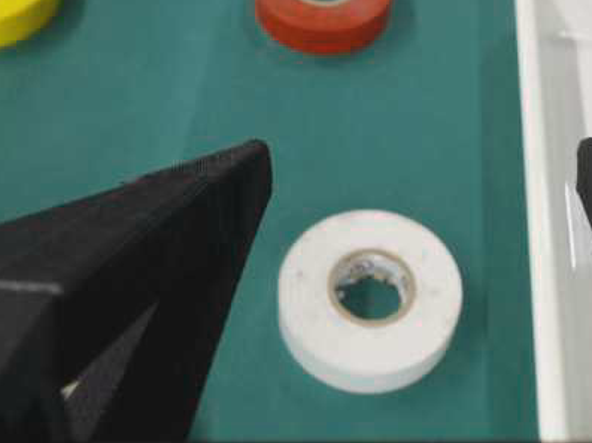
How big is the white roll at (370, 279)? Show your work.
True size ~ 7.9 cm
Edges: (370, 211), (370, 393)
Apparent size = 393 - 211 = 182 px
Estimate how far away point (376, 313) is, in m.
0.412
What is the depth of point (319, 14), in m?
0.493
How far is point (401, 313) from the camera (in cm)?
39.7
